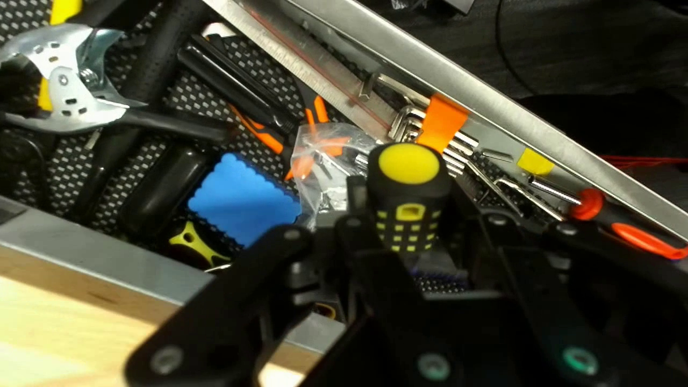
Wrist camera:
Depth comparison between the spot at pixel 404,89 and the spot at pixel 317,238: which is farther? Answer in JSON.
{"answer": "spot at pixel 404,89"}
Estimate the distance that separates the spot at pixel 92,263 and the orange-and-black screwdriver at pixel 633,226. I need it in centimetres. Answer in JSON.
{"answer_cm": 36.6}
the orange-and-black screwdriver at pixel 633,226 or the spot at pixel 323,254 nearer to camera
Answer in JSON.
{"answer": "spot at pixel 323,254"}
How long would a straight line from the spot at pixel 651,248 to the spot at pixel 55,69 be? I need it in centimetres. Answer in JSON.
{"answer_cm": 42.7}
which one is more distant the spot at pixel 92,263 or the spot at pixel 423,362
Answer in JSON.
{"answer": "spot at pixel 92,263"}
